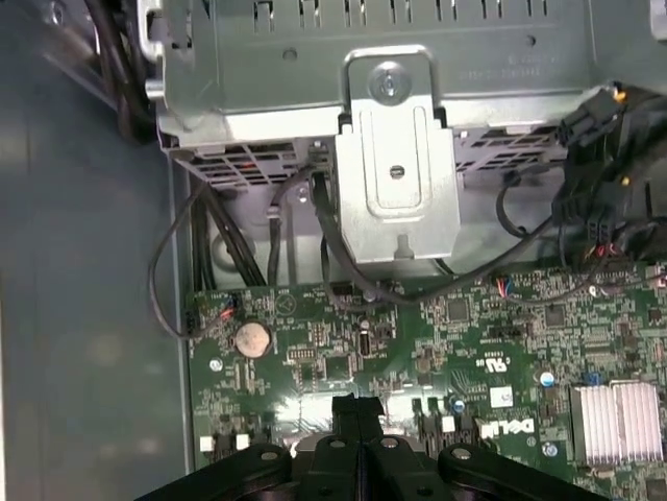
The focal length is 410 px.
- Tell me which of the green motherboard at column 438, row 324 and point column 641, row 142 sits nearer to the lens.
- When the green motherboard at column 438, row 324 and point column 641, row 142 are compared by distance to the camera, the closer is point column 641, row 142.
- What's the z-distance of point column 537, row 133 from the camera in cm?
- From where the picture was taken, point column 537, row 133 is about 18.7 cm away.
- Need depth of point column 401, row 485 from the camera. Report lengths in cm.
- Point column 401, row 485 lies at roughly 8.5 cm from the camera.
- Does point column 373, row 450 lie farther from the camera than point column 332, row 380? Return a boolean.
- false
- How far off is point column 325, row 255 from whoever took this picture in cm?
- The distance from the camera to point column 325, row 255 is 25.6 cm.
- Give the depth of point column 575, row 185 relative to the camera. Report lengths in cm.
- The distance between the camera and point column 575, row 185 comes out to 19.0 cm.
